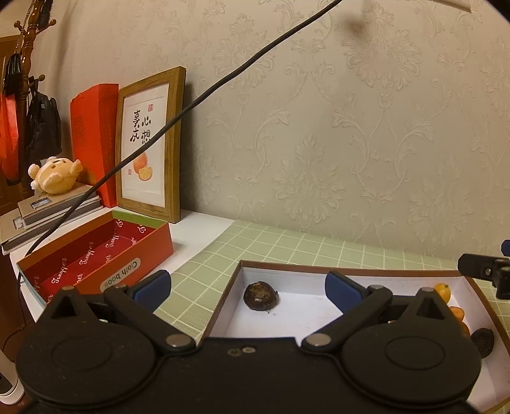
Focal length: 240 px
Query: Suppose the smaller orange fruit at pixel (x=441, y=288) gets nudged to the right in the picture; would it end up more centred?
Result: no
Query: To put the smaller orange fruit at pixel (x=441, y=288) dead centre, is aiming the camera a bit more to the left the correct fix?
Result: no
